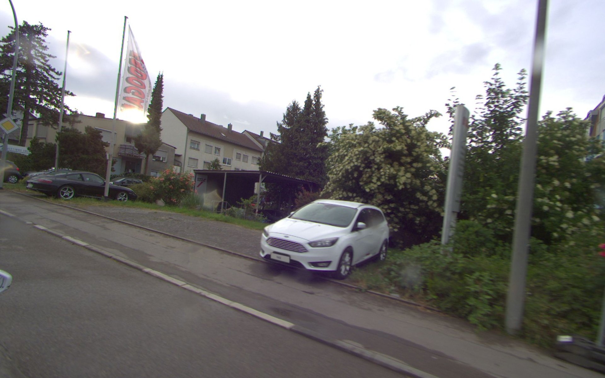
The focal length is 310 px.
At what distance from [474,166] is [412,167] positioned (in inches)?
111

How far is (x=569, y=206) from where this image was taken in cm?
753

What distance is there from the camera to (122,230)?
830 centimetres

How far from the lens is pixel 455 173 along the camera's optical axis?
6015 millimetres

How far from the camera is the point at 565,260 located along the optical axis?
19.9ft

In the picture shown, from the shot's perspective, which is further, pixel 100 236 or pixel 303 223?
pixel 100 236

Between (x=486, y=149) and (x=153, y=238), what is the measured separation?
8.99 meters

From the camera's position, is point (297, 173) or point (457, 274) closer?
point (457, 274)

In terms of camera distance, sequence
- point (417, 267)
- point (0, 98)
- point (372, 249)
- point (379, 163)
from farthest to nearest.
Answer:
point (0, 98) > point (379, 163) > point (372, 249) > point (417, 267)

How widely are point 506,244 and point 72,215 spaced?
12424 mm

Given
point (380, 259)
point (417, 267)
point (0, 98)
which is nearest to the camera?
point (417, 267)

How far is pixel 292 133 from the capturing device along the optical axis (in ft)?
98.2

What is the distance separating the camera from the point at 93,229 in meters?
8.04

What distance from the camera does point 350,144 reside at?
483 inches

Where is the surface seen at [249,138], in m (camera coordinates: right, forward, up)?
(-11.20, 63.94, 11.62)

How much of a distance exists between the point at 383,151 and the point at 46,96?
2805cm

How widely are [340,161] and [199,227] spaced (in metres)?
5.85

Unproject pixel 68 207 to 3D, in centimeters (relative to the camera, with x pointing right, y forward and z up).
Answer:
(-842, 1111, -35)

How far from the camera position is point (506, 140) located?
8.64 meters

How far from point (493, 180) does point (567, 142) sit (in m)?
1.93

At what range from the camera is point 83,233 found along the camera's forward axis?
7.47 metres

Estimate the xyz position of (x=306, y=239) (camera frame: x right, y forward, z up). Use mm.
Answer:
(47, 5528, -714)

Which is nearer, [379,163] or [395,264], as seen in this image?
[395,264]
